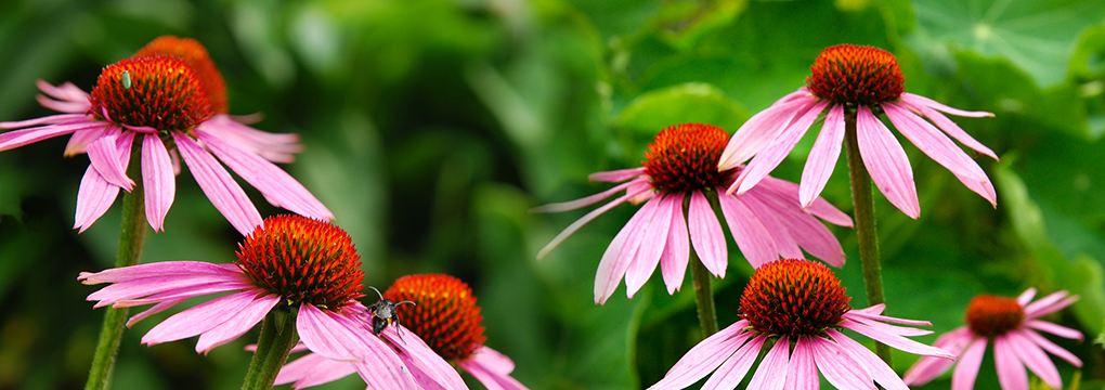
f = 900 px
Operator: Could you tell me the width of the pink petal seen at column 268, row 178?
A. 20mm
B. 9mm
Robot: B.
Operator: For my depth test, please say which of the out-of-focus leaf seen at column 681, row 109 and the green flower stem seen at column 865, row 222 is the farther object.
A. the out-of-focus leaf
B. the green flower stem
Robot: A.
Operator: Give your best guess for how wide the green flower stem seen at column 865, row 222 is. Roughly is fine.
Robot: 5mm
